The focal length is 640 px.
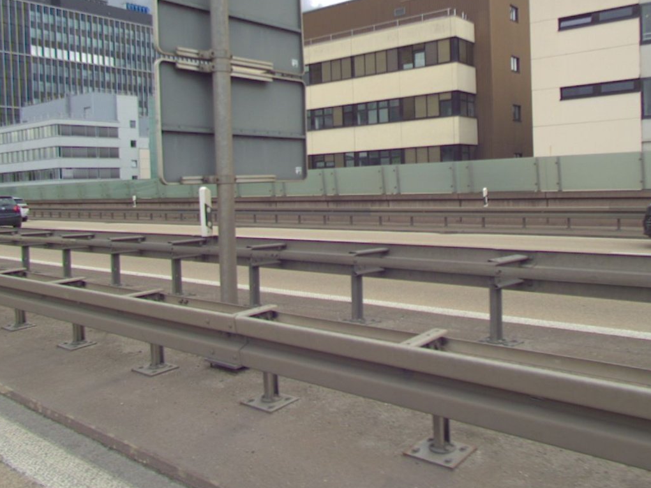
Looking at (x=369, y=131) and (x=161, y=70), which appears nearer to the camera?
(x=161, y=70)

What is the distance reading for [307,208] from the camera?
25724 millimetres

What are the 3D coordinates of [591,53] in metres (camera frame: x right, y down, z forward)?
(15.45, -10.76, 35.86)

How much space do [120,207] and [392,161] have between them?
1020 inches

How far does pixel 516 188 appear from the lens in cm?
1949

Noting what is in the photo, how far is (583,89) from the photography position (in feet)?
120

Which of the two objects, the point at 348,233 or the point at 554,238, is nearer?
the point at 554,238

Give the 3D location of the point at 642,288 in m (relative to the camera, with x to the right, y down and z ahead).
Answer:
(2.05, 0.28, 4.11)

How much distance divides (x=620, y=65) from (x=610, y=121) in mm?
3099

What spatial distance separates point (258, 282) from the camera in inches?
363

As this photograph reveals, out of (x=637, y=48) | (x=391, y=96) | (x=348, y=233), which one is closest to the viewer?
(x=348, y=233)

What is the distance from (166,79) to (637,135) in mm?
35852

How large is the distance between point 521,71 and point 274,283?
53295 millimetres

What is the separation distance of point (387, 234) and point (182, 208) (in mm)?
14584

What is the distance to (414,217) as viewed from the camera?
812 inches

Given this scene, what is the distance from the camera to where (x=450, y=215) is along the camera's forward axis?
776 inches

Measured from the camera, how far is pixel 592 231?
1718 cm

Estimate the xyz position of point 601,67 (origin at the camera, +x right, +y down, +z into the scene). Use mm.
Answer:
(15909, -9881, 35629)

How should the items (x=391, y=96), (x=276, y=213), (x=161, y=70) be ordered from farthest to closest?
1. (x=391, y=96)
2. (x=276, y=213)
3. (x=161, y=70)

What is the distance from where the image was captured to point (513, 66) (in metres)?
56.0

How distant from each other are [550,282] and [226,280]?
581 centimetres

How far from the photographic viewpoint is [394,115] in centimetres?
6185

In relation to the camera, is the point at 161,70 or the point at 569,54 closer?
the point at 161,70
